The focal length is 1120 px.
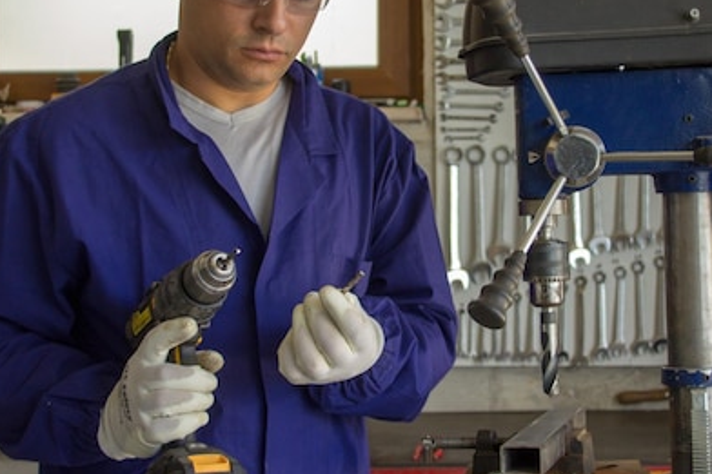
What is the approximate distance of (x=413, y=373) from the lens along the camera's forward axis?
139 cm

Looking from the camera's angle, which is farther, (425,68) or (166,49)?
(425,68)

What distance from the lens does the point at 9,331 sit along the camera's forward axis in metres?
1.38

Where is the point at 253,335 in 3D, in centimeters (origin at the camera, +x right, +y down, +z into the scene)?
(-12, 12, 137)

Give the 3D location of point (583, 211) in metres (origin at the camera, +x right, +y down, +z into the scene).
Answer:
(0.67, -0.07, 3.25)

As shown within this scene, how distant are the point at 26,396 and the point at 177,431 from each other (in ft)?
0.72

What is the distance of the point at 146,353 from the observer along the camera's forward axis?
1198mm

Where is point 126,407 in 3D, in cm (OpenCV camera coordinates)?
(-25, 19, 123)

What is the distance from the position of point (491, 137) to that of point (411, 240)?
1.84 m

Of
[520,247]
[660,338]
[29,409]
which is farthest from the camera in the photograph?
[660,338]

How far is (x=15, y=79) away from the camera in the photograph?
358 cm

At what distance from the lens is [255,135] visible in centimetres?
149

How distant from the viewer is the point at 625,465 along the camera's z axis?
1.29 m

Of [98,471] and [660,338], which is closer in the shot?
[98,471]

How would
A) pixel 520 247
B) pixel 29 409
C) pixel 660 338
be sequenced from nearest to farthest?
pixel 520 247, pixel 29 409, pixel 660 338

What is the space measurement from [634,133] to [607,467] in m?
0.40

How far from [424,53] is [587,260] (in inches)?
31.2

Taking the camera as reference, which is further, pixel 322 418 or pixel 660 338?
pixel 660 338

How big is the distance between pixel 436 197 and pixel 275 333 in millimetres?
2005

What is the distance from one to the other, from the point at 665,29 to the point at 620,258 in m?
2.15

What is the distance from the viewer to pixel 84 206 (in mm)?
1373

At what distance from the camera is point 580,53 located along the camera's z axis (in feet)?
3.87

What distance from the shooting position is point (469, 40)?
4.13 ft
